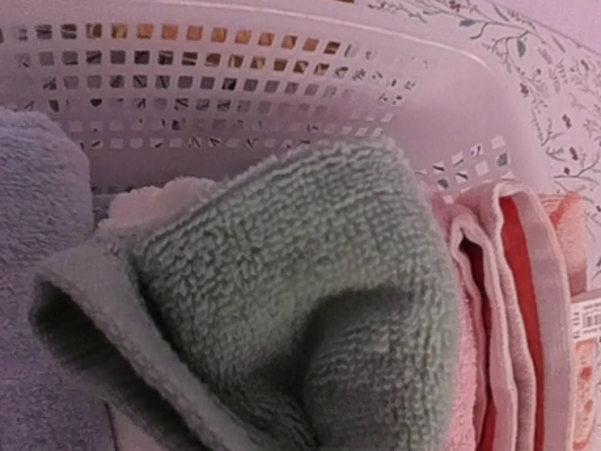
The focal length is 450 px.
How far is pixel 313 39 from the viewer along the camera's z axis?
190 mm

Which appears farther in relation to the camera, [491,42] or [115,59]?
[491,42]

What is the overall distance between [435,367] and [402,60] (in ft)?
0.587

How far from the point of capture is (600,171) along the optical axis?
0.419 m

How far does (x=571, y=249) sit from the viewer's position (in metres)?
0.150

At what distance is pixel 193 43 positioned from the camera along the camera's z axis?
17.5 centimetres

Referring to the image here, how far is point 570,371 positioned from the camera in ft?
0.421

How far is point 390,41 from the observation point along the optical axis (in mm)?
197

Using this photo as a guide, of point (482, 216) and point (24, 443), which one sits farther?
point (482, 216)

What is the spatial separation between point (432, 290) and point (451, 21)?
389 mm

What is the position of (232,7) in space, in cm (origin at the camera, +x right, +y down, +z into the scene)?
(-2.8, -8.7, 16.3)

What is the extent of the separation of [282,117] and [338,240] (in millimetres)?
170

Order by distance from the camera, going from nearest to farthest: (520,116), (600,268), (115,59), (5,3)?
(5,3) < (115,59) < (520,116) < (600,268)

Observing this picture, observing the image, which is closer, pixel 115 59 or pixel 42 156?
pixel 42 156

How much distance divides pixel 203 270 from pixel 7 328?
0.245ft

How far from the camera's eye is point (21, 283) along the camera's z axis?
10.7 cm

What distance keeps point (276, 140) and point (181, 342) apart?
18.9cm

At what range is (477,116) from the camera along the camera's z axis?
8.83 inches

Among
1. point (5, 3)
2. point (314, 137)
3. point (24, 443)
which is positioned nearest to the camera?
point (24, 443)

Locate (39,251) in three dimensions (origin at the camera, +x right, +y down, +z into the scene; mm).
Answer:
(-73, 6, 111)

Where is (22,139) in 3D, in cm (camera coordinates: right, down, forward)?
(-7.9, -2.5, 11.0)

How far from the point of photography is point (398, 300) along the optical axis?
7.2cm
